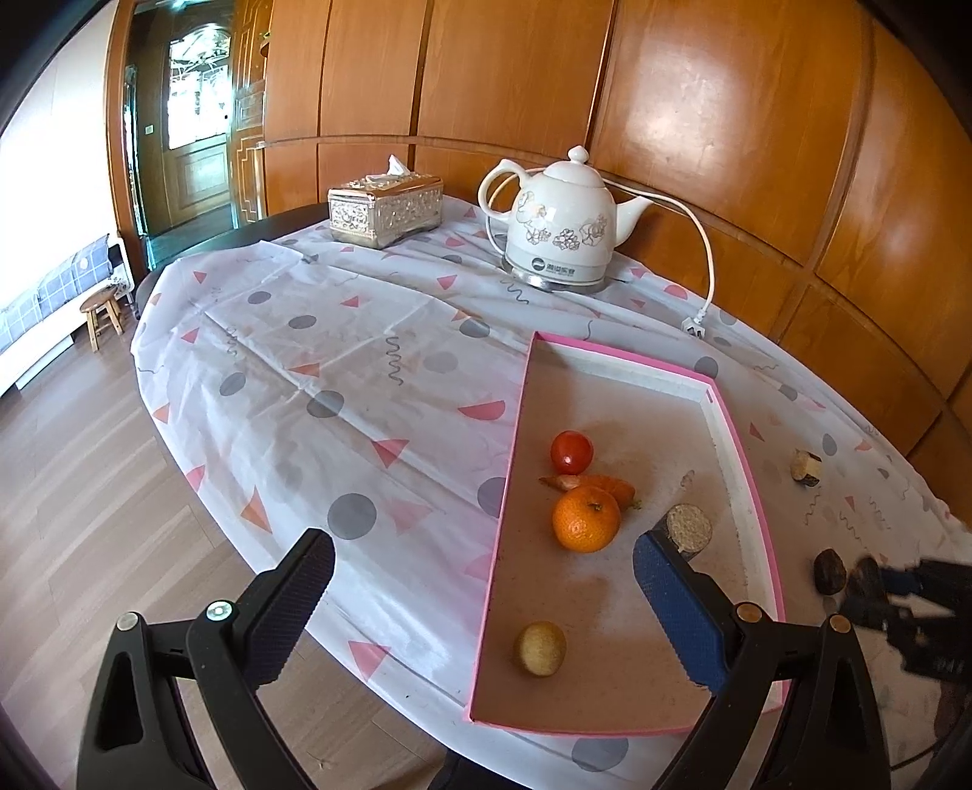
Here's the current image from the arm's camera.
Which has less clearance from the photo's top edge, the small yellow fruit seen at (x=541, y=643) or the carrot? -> The carrot.
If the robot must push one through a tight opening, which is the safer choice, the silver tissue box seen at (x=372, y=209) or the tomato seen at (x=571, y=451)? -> The tomato.
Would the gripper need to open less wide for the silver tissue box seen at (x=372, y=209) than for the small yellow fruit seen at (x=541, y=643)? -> No.
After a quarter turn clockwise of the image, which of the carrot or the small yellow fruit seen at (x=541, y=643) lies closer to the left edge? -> The small yellow fruit.
